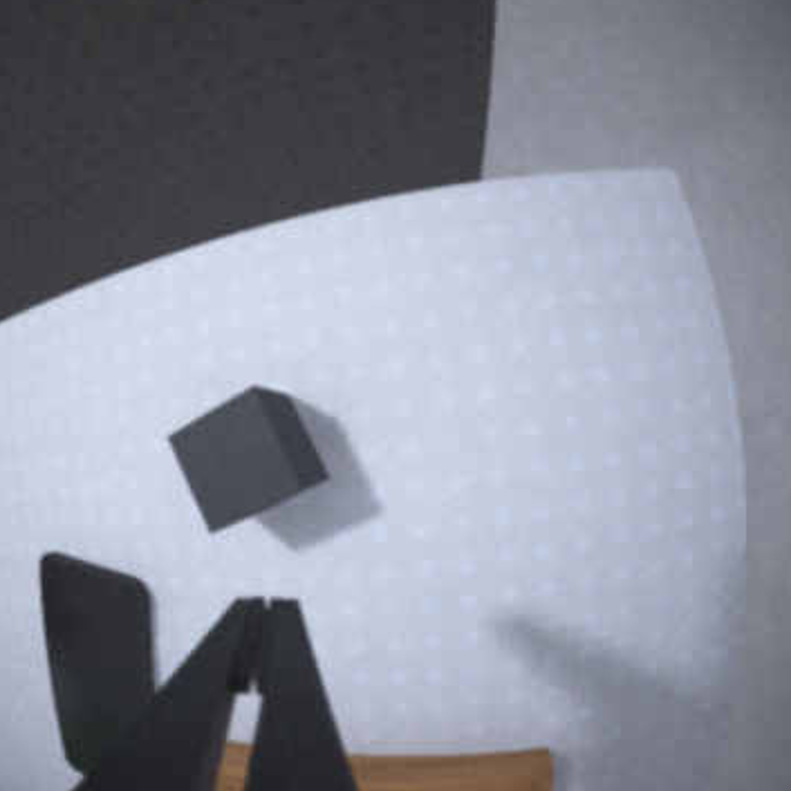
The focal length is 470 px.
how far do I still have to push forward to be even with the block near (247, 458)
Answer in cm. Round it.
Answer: 7 centimeters
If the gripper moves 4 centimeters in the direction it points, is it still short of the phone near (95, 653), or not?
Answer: yes
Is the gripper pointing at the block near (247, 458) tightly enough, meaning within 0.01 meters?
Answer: no
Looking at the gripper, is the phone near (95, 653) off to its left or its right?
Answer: left
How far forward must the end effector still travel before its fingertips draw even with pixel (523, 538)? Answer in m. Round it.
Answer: 0.07 meters
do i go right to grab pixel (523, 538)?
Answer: yes
